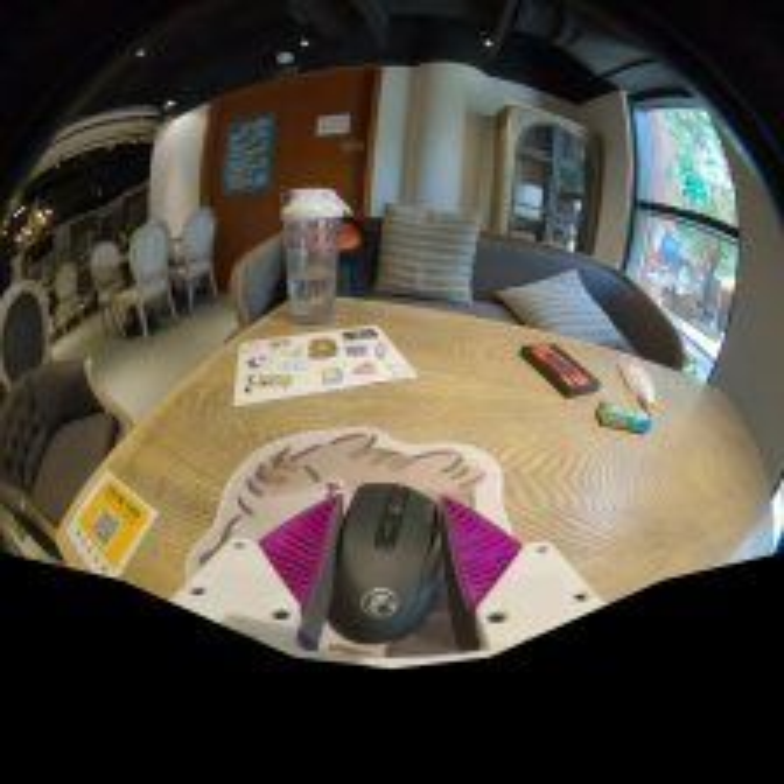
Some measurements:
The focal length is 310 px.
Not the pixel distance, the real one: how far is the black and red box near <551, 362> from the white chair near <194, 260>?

They're about 3168 mm apart.

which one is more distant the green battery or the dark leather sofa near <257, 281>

the dark leather sofa

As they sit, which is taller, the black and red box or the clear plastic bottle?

It's the clear plastic bottle.

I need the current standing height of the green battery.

It's 23 mm tall.

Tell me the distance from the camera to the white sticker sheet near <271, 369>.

The depth is 375 mm.

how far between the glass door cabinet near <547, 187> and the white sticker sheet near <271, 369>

About 2442 mm.

